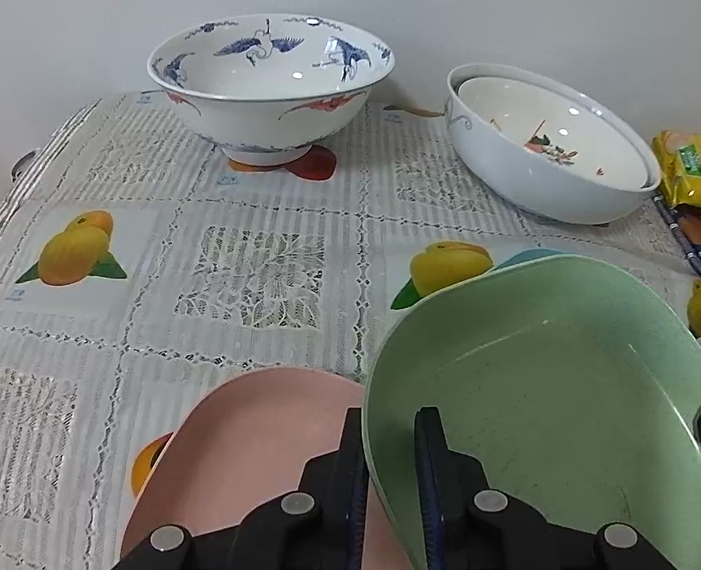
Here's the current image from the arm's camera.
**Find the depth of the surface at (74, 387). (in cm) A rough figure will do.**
roughly 18 cm

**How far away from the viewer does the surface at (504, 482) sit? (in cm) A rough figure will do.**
roughly 12 cm

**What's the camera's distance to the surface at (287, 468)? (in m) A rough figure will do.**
roughly 0.17 m

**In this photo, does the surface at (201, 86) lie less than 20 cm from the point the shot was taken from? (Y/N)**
N

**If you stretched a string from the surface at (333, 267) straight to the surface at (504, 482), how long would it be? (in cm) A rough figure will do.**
roughly 16 cm

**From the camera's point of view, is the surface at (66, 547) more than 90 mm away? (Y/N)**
Y

